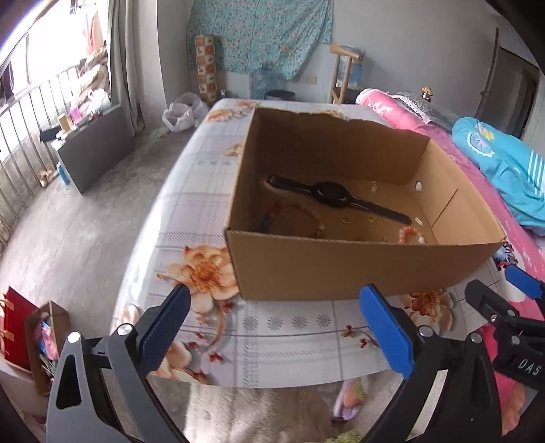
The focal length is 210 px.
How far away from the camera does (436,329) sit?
0.572 ft

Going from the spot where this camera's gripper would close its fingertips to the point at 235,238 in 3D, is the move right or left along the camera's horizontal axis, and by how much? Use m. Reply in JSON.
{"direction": "left", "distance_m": 0.021}

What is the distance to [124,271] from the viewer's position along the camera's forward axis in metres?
0.689

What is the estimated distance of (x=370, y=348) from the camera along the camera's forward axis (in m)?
0.170

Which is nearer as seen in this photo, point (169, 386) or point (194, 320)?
point (194, 320)

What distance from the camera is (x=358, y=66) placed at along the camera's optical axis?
1.388 m

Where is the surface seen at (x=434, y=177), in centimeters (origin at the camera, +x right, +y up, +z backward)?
(27.0, 8.7, -26.4)

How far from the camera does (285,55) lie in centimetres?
148.2

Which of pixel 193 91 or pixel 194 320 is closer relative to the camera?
pixel 194 320

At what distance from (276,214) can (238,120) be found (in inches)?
13.26

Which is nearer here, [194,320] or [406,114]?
[194,320]

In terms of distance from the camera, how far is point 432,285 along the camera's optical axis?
0.192m

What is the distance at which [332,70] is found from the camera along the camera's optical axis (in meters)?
1.578

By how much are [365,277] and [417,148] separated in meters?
0.293

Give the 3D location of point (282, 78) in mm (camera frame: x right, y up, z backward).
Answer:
(97, 1474, -1661)

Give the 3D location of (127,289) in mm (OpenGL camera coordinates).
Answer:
(-169, -70, -195)

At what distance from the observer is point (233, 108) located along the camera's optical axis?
0.550 meters

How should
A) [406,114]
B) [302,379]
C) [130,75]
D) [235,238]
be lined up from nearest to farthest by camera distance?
[235,238] → [302,379] → [406,114] → [130,75]

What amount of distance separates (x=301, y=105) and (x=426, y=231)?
55.3 cm

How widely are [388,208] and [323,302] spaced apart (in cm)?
20.5

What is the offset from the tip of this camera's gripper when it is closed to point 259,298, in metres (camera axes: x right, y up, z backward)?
(-0.013, -0.032, -0.065)

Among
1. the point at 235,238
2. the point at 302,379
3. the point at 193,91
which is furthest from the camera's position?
the point at 193,91

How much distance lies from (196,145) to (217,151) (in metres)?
0.058

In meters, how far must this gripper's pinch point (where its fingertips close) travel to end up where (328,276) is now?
0.051

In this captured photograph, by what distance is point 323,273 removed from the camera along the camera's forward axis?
0.151m

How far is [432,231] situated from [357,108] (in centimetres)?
57.8

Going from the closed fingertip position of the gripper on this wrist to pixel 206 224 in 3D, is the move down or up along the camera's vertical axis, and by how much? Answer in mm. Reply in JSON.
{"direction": "up", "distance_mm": 42}
